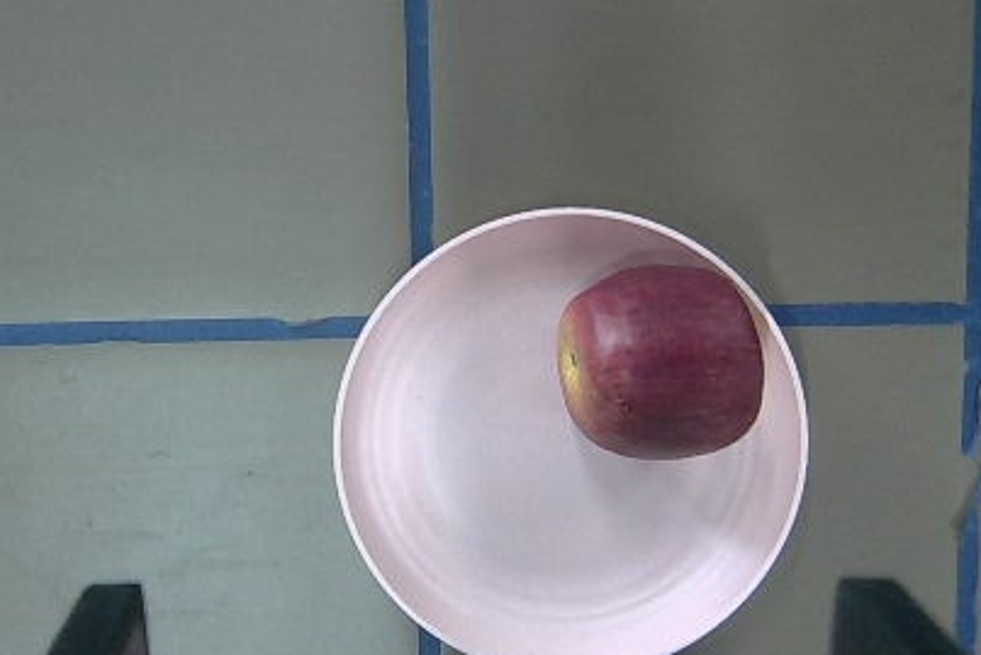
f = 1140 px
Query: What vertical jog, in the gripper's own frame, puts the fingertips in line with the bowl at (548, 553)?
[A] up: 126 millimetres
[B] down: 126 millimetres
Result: [B]
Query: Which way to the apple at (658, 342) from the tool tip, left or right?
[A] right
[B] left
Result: [A]
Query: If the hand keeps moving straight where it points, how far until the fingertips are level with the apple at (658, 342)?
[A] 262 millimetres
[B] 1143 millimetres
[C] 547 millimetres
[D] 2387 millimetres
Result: [A]
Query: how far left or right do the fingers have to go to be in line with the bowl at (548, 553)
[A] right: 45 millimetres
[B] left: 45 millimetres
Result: [A]
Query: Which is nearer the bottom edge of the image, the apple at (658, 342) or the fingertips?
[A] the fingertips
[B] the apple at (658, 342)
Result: [A]
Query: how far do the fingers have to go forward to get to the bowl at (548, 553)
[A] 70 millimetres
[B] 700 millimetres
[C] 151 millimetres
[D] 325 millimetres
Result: [D]
